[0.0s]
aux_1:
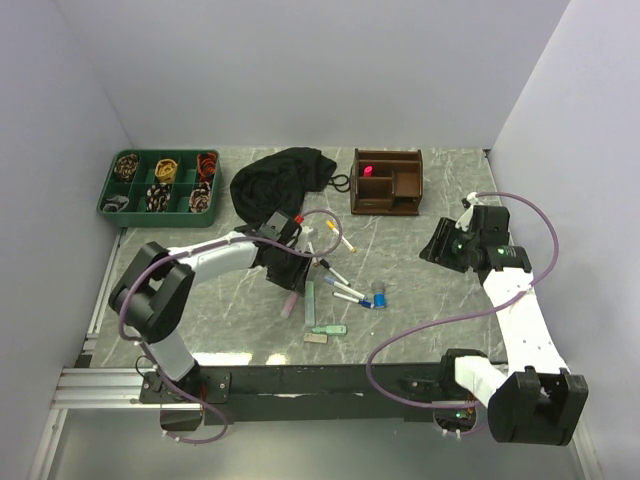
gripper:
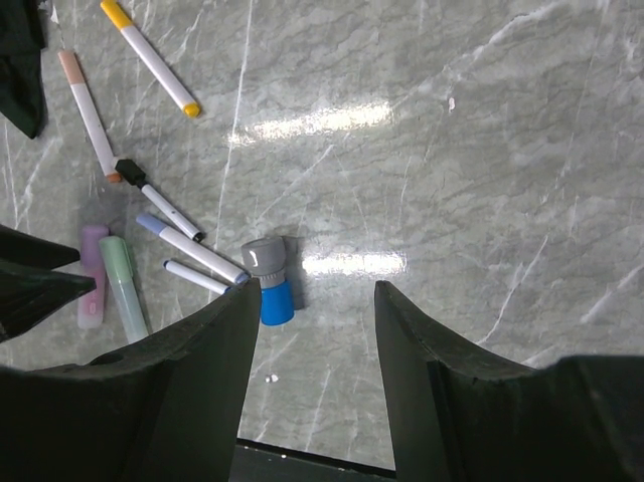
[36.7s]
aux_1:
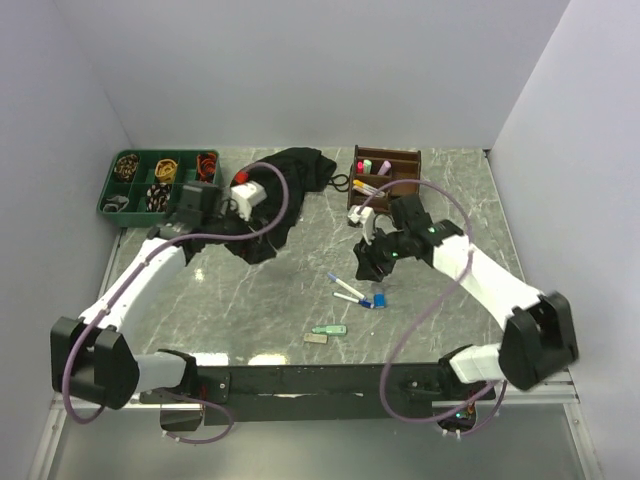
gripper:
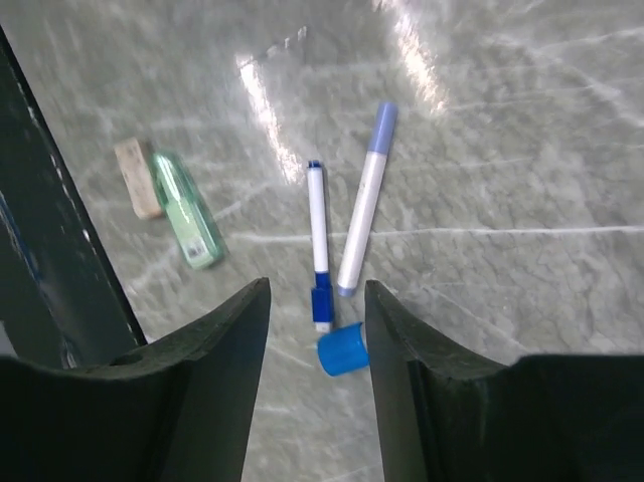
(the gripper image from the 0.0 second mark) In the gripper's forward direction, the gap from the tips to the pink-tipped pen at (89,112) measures 0.234 m.
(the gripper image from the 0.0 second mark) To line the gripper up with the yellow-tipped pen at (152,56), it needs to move 0.139 m to the left.
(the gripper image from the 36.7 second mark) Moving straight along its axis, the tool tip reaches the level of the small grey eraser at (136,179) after 0.127 m.
